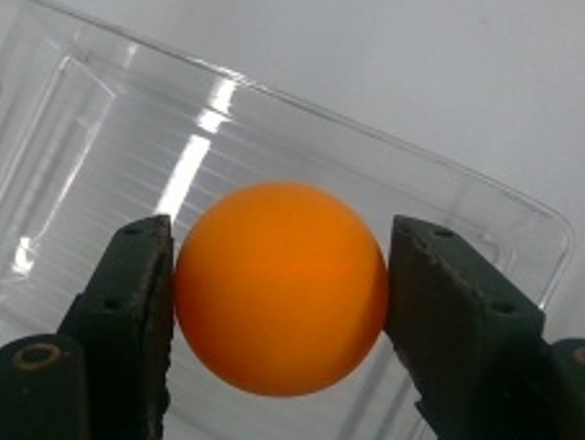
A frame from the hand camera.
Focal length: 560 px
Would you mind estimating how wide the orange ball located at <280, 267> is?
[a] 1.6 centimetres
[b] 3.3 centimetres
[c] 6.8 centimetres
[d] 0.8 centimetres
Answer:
b
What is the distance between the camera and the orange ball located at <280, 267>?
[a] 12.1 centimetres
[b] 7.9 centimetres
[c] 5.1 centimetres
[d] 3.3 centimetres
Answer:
b
